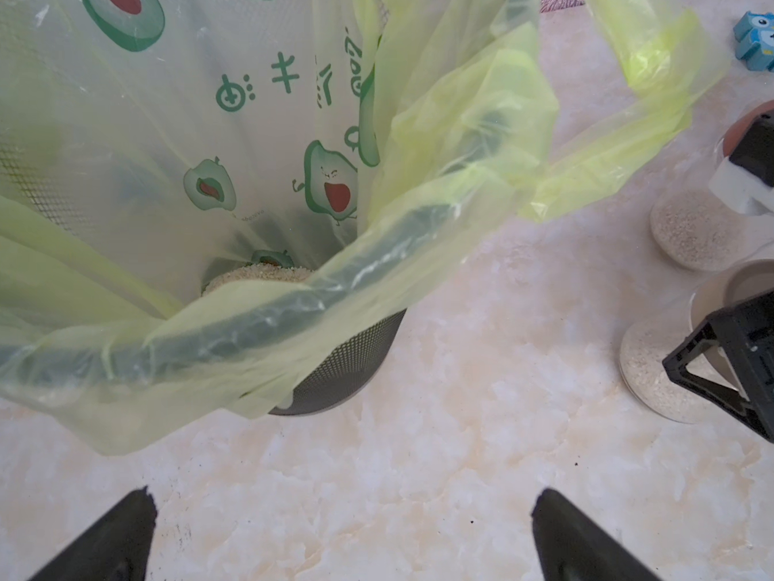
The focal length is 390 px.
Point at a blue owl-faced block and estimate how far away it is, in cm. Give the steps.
Pixel: (769, 43)
Edge pixels: (768, 70), (769, 12)
Size in the image = sqrt((769 - 768)**2 + (70 - 12)**2) = 58 px
True size ~ 6.6 cm
Depth = focal length * true size / size in the image = 390 * 6.6 / 58 = 44.4 cm
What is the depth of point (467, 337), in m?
0.35
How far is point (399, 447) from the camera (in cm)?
31.9
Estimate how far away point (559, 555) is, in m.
0.09
